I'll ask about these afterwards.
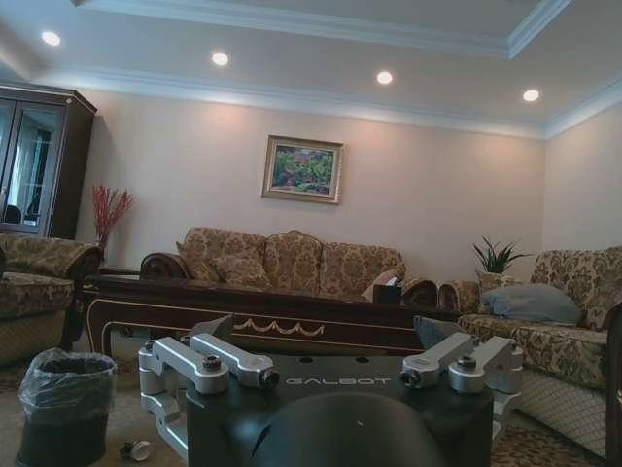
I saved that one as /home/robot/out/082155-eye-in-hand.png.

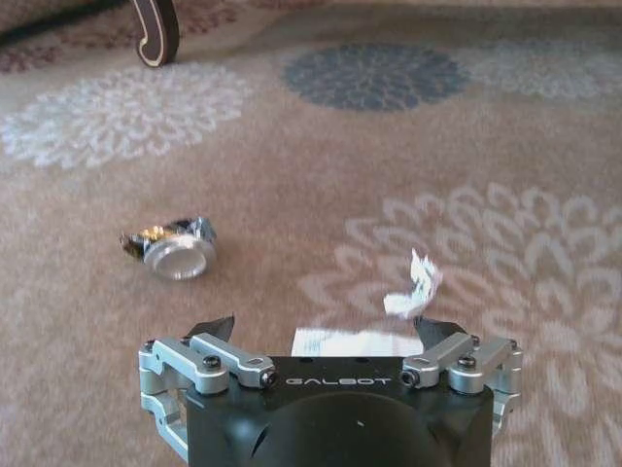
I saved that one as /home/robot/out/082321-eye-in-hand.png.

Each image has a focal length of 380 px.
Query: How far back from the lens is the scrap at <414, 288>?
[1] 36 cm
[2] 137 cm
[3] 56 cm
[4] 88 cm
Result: [1]
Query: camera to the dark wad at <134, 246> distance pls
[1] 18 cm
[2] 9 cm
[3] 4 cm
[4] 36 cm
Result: [4]
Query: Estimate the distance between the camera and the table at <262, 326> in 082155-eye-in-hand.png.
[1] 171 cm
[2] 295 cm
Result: [1]
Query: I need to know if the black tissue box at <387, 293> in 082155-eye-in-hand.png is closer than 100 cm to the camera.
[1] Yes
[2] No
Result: [2]
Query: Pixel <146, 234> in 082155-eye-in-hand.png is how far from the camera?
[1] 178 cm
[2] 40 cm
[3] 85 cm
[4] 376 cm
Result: [4]
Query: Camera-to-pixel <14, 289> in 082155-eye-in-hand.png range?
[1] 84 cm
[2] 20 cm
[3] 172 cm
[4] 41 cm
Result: [3]
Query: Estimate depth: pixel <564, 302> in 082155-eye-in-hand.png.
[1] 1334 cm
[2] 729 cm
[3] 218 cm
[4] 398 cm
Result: [3]
